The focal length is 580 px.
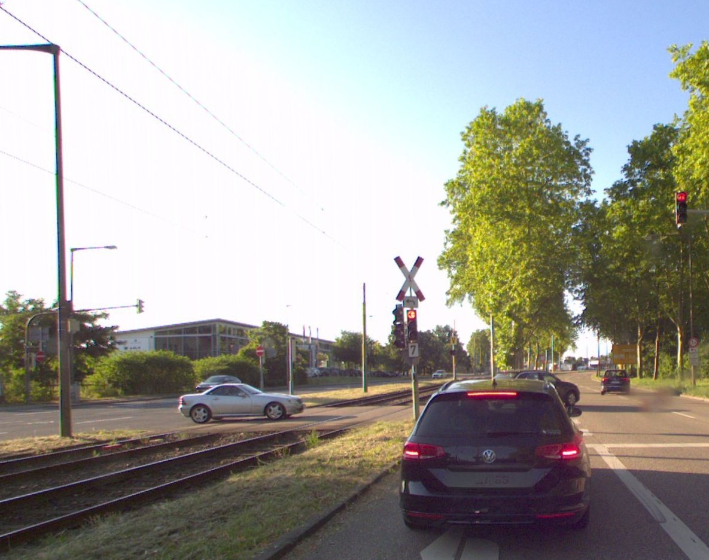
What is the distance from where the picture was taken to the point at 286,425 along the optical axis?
18.0 meters

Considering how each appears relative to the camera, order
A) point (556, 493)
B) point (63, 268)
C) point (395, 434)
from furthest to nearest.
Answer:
point (63, 268) > point (395, 434) > point (556, 493)

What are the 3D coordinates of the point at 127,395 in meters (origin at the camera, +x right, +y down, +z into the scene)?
(-16.98, 9.31, 51.54)

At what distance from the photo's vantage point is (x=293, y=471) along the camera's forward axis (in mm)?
8394

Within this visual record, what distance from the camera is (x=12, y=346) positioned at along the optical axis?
142ft

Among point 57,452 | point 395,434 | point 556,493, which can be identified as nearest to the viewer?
point 556,493

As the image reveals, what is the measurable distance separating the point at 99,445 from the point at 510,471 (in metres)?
14.0

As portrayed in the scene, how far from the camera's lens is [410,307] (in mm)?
15832

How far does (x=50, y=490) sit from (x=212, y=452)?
3.39 m

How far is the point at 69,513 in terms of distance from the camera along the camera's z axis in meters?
7.93

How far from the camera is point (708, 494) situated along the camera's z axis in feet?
19.2

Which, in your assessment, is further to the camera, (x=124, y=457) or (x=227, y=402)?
(x=227, y=402)

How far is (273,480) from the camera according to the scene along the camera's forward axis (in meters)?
7.95

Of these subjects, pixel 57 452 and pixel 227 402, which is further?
pixel 227 402

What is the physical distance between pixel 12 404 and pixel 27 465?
3260cm

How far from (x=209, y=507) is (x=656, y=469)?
6.00m

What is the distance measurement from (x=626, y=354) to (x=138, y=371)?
48.0 m

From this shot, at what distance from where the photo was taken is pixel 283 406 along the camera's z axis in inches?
820

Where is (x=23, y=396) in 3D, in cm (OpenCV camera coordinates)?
(-1972, 761, 4261)

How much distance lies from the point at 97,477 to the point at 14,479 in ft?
3.92

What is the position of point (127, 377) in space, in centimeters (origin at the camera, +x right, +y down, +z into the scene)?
(-1692, 795, 5167)

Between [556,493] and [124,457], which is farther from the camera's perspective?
[124,457]

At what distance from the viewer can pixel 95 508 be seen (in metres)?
8.25
